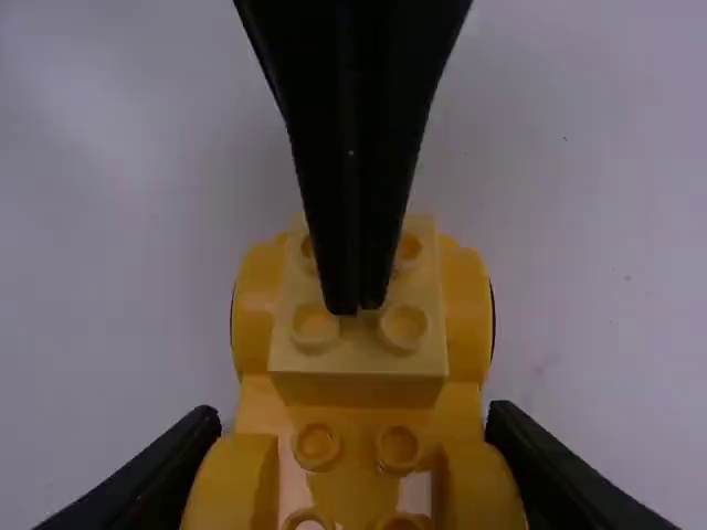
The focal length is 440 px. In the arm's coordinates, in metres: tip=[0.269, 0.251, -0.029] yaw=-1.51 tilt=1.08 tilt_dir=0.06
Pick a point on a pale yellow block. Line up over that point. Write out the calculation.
Pale yellow block: pixel (360, 348)
Going straight down, the gripper lands at: (358, 428)
Error right in the image ~ 0.000 m
Error up in the image ~ 0.005 m
Image right, in the arm's axes = (cos(yaw), sin(yaw)) = (cos(-1.51), sin(-1.51)) = (0.061, -0.998)
Image up, in the arm's axes = (-sin(yaw), cos(yaw)) = (0.998, 0.061)
Move = error right * image right + error up * image up = 0.000 * (0.061, -0.998) + 0.005 * (0.998, 0.061) = (0.005, 0.000) m
New position = tip + move = (0.269, 0.251) + (0.005, 0.000) = (0.274, 0.251) m
Distance to move = sqrt(0.005**2 + 0.000**2) = 0.005 m
Lined up before moving (within 0.02 m)? 0.005 < 0.02, so yes
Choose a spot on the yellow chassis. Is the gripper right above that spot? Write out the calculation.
Yellow chassis: pixel (360, 425)
Going straight down, the gripper lands at: (358, 428)
Error right in the image ~ 0.001 m
Error up in the image ~ -0.003 m
Image right, in the arm's axes = (cos(yaw), sin(yaw)) = (cos(-1.51), sin(-1.51)) = (0.061, -0.998)
Image up, in the arm's axes = (-sin(yaw), cos(yaw)) = (0.998, 0.061)
Move = error right * image right + error up * image up = 0.001 * (0.061, -0.998) + (-0.003) * (0.998, 0.061) = (-0.003, -0.001) m
New position = tip + move = (0.269, 0.251) + (-0.003, -0.001) = (0.266, 0.250) m
Distance to move = sqrt((-0.003)**2 + (-0.001)**2) = 0.003 m
Lined up (within 0.02 m)? 0.003 < 0.02, so yes
